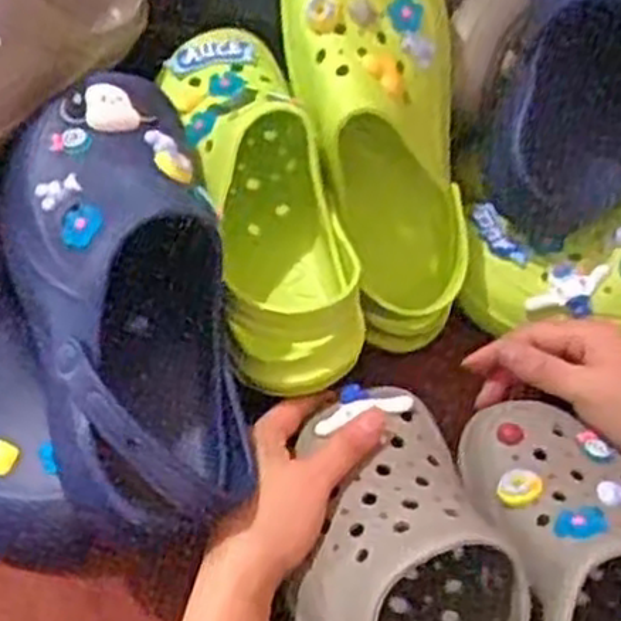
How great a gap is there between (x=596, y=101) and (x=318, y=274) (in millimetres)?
243

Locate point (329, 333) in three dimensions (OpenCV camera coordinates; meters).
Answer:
(0.010, 0.014, 0.576)

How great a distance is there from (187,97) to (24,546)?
0.33m

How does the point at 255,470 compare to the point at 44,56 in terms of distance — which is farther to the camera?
the point at 44,56

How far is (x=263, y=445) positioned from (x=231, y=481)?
32mm

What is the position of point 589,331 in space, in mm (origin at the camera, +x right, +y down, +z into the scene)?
(171, 14, 621)

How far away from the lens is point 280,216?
0.69 metres

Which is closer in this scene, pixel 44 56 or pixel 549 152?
pixel 44 56

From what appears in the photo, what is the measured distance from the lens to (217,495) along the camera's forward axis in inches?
20.17

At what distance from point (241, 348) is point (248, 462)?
0.07 m

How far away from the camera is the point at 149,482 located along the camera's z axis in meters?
0.50

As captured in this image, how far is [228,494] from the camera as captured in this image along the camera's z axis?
515 millimetres

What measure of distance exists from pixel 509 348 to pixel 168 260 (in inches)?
8.51

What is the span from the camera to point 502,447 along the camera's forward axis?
1.873 feet

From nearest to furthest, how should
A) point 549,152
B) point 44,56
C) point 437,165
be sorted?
1. point 44,56
2. point 437,165
3. point 549,152

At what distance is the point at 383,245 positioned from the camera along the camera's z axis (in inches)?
26.15

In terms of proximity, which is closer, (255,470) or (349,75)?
(255,470)

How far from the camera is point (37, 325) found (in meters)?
0.55

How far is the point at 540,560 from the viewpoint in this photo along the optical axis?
1.617 ft

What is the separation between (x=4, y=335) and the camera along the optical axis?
22.55 inches

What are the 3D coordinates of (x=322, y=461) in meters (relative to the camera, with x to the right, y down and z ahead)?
(0.006, 0.085, 0.548)

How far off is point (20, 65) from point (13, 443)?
223 mm

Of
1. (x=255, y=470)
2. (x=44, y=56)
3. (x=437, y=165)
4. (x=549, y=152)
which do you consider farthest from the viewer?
(x=549, y=152)
